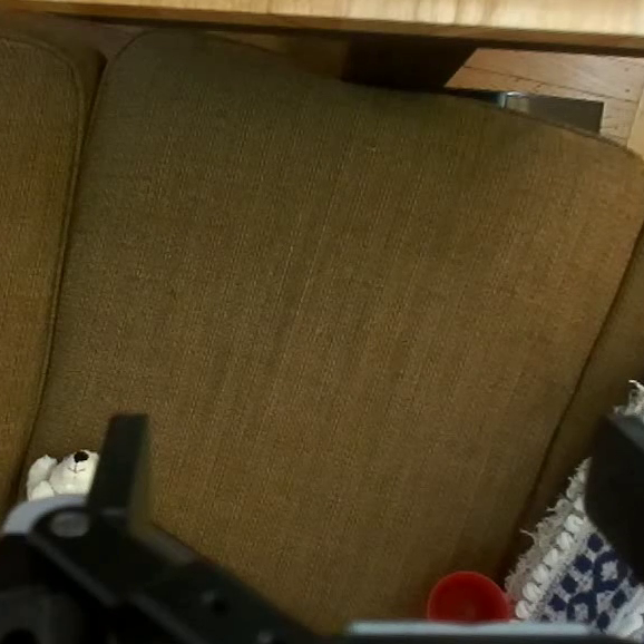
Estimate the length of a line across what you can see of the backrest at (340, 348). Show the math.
Physical size ~ 52.8 cm
Endpoints: (63, 271), (562, 411)
Size in the image = sqrt((562 - 63)**2 + (411 - 271)**2) = 518 px
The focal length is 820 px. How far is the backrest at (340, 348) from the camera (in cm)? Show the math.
Distance from the camera = focal length * physical size / size in the image = 820 * 52.8 / 518 = 83.6 cm
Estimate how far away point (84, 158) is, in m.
0.842
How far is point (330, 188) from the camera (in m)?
0.805
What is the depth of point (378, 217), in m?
0.801
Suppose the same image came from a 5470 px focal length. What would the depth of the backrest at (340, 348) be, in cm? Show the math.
Distance from the camera = focal length * physical size / size in the image = 5470 * 52.8 / 518 = 557.6 cm
